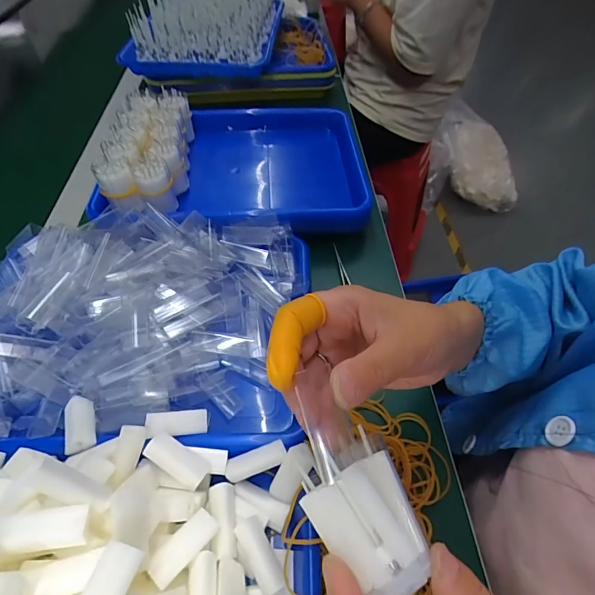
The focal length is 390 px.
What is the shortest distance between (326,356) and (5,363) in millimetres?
288

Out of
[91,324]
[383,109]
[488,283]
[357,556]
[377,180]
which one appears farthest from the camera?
[377,180]

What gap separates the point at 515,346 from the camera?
29.0 cm

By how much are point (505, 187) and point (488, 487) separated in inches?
64.71

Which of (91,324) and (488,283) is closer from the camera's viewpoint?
(488,283)

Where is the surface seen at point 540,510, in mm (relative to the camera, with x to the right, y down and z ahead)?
(155, 136, 248)

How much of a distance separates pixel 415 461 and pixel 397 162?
1024 millimetres

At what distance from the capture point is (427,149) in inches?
44.69

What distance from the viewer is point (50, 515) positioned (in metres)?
0.21

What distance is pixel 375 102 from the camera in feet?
3.56

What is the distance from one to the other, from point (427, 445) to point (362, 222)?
259 millimetres

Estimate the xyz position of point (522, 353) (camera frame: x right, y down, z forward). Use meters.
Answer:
(0.172, 0.043, 0.296)

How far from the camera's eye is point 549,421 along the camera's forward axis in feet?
0.85

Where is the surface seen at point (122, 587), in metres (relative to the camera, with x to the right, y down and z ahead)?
(-0.089, 0.147, 0.197)

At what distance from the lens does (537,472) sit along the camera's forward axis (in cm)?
25.9

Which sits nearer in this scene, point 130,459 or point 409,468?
point 130,459

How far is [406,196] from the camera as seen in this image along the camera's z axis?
1.27m

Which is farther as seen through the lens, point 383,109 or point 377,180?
point 377,180

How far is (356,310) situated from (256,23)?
0.82 meters

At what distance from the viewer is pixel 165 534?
0.838ft

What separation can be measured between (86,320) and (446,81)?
40.03 inches

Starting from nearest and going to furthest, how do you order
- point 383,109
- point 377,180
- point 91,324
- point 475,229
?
point 91,324 → point 383,109 → point 377,180 → point 475,229

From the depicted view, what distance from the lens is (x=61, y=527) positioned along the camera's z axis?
0.694 ft
